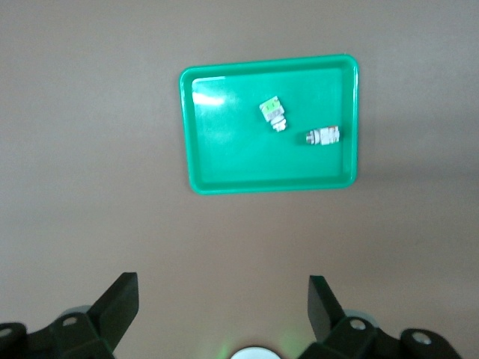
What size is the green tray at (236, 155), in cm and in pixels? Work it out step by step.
True span ~ 33.4 cm
Edge pixels: (185, 134), (357, 119)
Span in the image = sqrt((357 - 185)**2 + (134 - 119)**2) = 173 px
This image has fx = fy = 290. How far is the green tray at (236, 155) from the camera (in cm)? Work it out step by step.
Depth = focal length * true span / span in the image = 290 * 33.4 / 173 = 56.0 cm
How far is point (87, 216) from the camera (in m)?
0.65
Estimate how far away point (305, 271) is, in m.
0.66
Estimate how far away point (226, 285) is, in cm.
67.6
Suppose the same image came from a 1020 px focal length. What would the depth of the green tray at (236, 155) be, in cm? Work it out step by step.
Depth = focal length * true span / span in the image = 1020 * 33.4 / 173 = 196.9 cm
